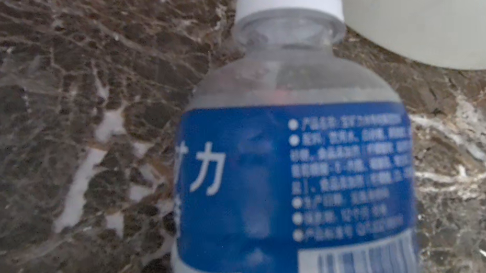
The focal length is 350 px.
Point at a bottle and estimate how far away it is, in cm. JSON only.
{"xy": [296, 264], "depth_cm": 6.5}
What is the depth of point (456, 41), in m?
0.120
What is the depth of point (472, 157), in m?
0.154
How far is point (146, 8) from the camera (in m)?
0.123
